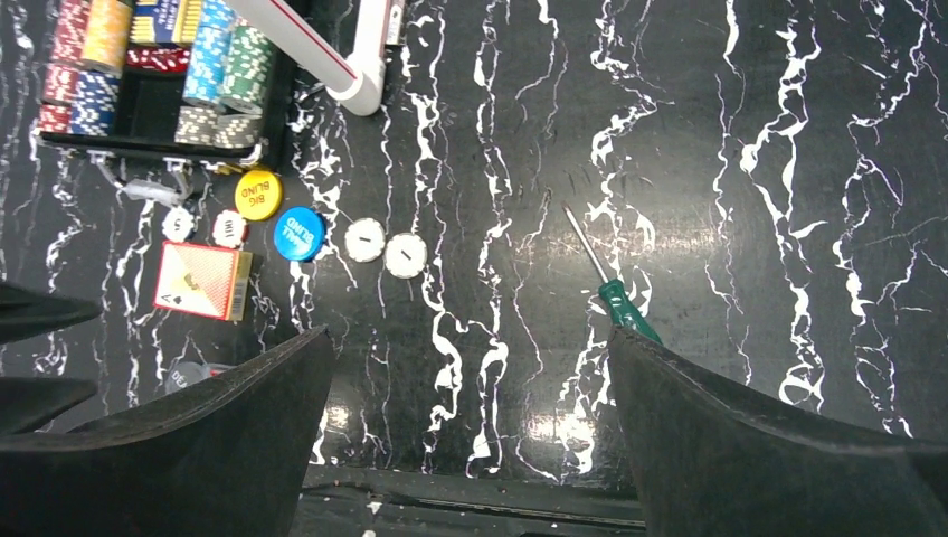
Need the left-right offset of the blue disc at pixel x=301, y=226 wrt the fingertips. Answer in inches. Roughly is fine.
6 left
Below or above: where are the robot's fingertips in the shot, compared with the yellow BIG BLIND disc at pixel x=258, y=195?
below
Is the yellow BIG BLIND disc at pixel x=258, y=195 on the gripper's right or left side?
left
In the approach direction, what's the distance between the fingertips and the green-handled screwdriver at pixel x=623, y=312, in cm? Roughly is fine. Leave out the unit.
12
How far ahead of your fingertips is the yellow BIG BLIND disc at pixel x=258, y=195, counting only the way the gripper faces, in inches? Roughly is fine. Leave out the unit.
11
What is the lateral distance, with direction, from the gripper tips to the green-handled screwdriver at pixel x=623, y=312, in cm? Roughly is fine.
11 right
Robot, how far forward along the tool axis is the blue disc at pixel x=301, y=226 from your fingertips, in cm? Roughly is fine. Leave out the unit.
24
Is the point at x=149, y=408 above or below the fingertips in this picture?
below
